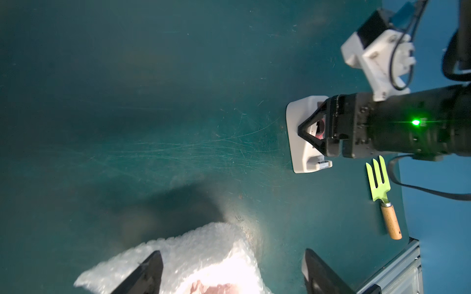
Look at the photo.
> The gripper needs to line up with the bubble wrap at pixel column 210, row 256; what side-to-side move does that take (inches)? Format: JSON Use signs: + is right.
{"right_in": -1}
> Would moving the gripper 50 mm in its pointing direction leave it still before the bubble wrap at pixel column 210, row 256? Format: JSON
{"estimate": false}
